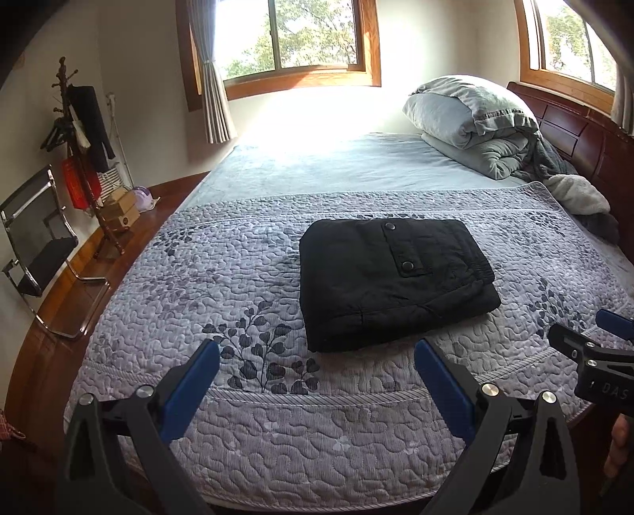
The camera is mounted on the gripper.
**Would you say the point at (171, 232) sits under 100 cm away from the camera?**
yes

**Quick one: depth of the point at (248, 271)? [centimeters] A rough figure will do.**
Around 48 cm.

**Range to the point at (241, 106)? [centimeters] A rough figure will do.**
Close to 168 cm.

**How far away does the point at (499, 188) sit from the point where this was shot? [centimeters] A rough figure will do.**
72 cm from the camera.

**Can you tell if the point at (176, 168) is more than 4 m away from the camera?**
no

